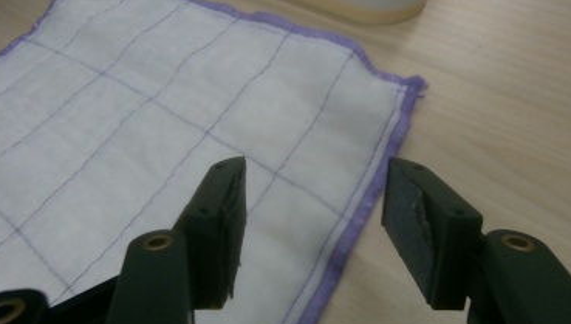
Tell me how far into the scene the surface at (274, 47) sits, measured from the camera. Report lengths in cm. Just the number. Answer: 20.9
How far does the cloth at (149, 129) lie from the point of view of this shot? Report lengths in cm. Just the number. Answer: 18.4
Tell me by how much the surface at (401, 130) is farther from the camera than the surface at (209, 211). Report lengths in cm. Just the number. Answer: 9.7
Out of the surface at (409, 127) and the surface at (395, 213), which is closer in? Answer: surface at (395, 213)
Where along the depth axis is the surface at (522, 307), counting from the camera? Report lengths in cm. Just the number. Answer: 5.1
